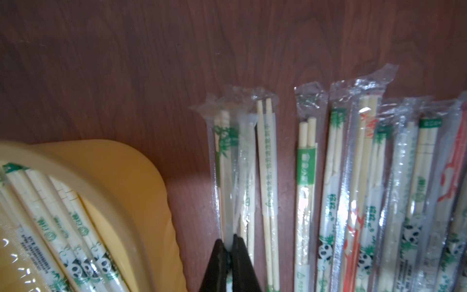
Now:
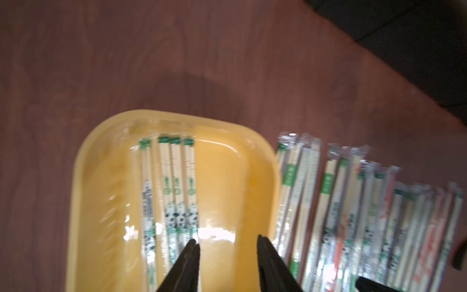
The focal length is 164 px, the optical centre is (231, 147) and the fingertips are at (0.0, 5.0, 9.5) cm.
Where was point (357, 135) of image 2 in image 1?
[362, 50]
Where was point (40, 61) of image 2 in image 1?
out of view
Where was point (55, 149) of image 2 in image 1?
out of view
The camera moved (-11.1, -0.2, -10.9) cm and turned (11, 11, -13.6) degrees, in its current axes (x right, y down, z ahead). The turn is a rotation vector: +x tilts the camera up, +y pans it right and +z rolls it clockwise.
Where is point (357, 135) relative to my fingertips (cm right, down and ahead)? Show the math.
Same point in image 1: (362, 50)
Lens distortion: small
Without the rotation = (362, 50) rotated by (-11, -11, 13.6) degrees = (322, 120)
Disparity in x = 322 - 357 = -35 px
Pixels from centre = 322 - 231 = 91 px
Depth = (focal length × move right - pixels from centre × move ahead) / disparity = (164 × (-11.1) - 91 × (-10.9)) / (-35) = (-1820.4 - (-991.9)) / (-35) = -828.5 / (-35) = 23.7 cm
Right of the camera ≈ 18.3 cm
Down from the camera ≈ -1.6 cm
From the fingertips = (right, down, depth) - fingertips = (18.3, -1.6, 23.7) - (0.0, 5.0, 9.5) = (18.3, -6.6, 14.2) cm
If I closed now, would that point be between the fingertips? no
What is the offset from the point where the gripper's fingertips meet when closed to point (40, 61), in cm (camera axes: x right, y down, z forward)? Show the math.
Same point in image 1: out of view, so can't triangulate
Estimated depth ≈ 16.2 cm
Right of the camera ≈ -19.0 cm
Down from the camera ≈ -8.0 cm
From the fingertips = (right, down, depth) - fingertips = (-19.0, -8.0, 16.2) - (0.0, 5.0, 9.5) = (-19.0, -13.0, 6.7) cm
If I closed now, would that point be between the fingertips? no
